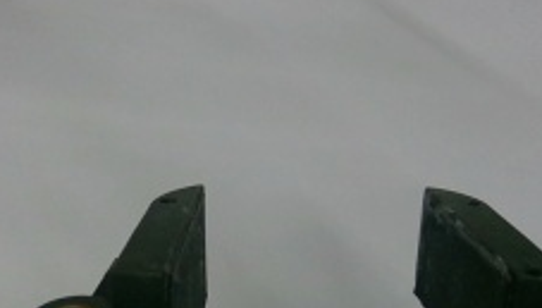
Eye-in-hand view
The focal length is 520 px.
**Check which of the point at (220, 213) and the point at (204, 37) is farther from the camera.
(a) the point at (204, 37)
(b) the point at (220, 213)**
a

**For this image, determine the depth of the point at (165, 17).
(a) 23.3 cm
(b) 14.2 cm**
a

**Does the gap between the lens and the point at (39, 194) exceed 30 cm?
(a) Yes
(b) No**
b

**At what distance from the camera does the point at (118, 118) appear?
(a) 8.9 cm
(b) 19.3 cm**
b

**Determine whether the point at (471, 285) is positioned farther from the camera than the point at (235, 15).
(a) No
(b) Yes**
a

